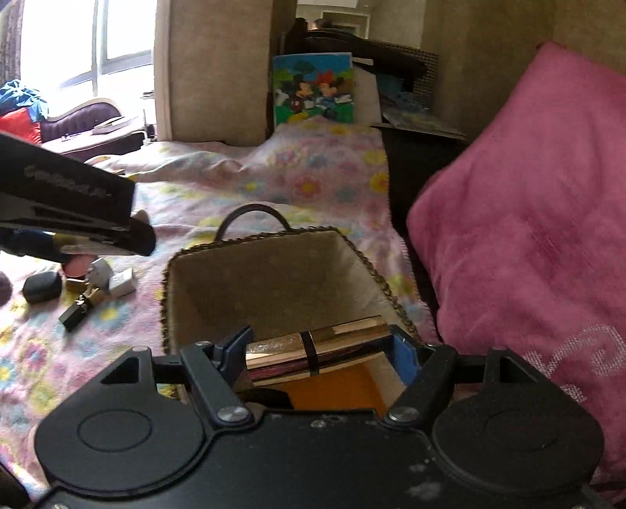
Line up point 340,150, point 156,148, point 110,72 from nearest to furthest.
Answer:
point 340,150, point 156,148, point 110,72

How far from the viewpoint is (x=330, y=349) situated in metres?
0.120

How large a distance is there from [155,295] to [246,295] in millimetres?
146

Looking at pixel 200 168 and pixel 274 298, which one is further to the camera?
pixel 200 168

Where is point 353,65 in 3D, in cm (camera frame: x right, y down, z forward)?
(10.3, -61.6, 77.6)

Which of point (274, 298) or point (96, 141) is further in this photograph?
point (96, 141)

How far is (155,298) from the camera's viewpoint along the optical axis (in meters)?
0.339

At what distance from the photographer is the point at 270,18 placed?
621 millimetres

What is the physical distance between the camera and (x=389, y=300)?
0.825 feet

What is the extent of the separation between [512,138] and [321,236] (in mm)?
345

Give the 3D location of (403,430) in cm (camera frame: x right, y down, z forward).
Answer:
(1.7, 3.5, 5.2)

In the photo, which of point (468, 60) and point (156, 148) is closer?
point (468, 60)

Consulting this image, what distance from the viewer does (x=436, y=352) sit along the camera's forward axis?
0.289ft

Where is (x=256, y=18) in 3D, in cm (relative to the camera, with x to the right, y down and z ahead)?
(-18.7, -70.0, 61.8)

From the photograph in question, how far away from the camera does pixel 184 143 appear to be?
815 mm

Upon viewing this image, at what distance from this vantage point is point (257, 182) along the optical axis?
618 millimetres

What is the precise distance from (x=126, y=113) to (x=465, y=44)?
180.3 cm

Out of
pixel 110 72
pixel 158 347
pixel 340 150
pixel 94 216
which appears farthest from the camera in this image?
pixel 110 72

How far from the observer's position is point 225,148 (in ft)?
2.630

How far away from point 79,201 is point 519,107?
551mm

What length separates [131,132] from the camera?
3.590 ft

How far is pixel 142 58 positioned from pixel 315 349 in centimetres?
218.5

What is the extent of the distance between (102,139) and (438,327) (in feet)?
5.098
